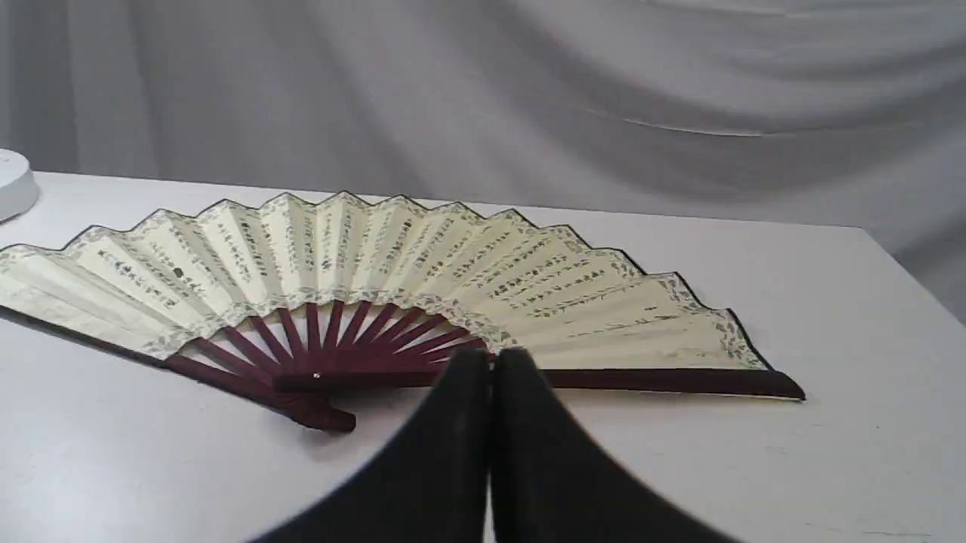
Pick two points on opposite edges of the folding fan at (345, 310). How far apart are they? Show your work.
Actual span ≈ 49.3 cm
Edge pixels: (26, 319), (699, 302)
Span in the image = √((699 − 26)² + (319 − 302)²) = 673 px
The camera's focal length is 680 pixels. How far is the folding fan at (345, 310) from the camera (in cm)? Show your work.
Distance = focal length × actual span ÷ span in the image = 680 × 49.3 ÷ 673 = 49.8 cm
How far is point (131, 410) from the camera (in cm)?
41.1
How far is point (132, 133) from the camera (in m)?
1.47
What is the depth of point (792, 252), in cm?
63.6
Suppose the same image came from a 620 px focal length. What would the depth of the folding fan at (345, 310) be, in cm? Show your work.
Distance = focal length × actual span ÷ span in the image = 620 × 49.3 ÷ 673 = 45.4 cm
